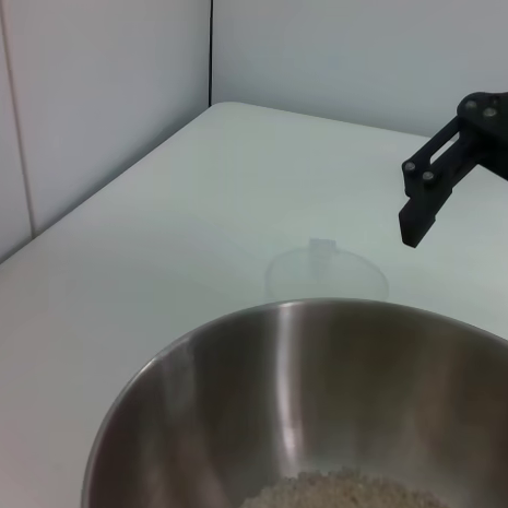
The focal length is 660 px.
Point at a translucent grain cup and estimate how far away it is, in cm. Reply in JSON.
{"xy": [328, 272], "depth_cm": 51.9}
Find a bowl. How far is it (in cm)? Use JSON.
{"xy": [346, 370], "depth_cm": 35.0}
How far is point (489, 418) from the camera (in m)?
0.328
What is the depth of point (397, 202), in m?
0.619
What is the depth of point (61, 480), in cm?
35.0
